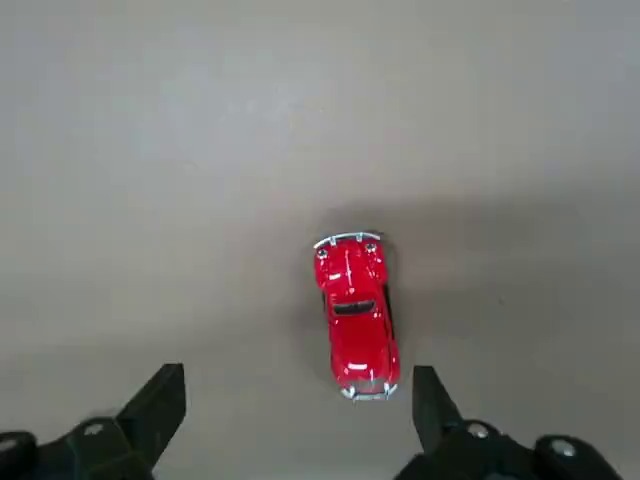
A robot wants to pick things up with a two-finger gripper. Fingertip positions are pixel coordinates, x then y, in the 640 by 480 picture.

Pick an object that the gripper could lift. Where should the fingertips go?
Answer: [[315, 329], [407, 317]]

